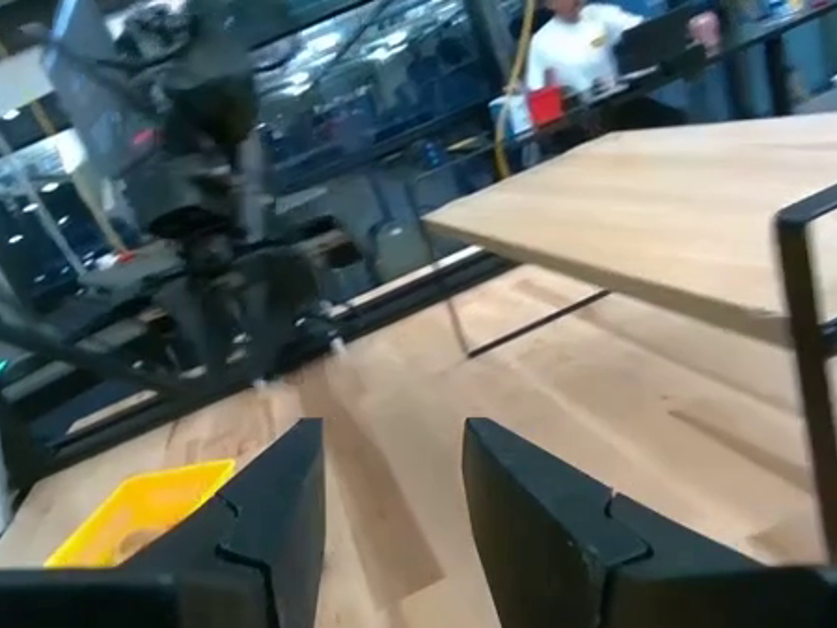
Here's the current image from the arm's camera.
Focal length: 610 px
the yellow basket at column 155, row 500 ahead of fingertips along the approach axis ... 0.312 metres
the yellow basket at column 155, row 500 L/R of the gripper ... Left
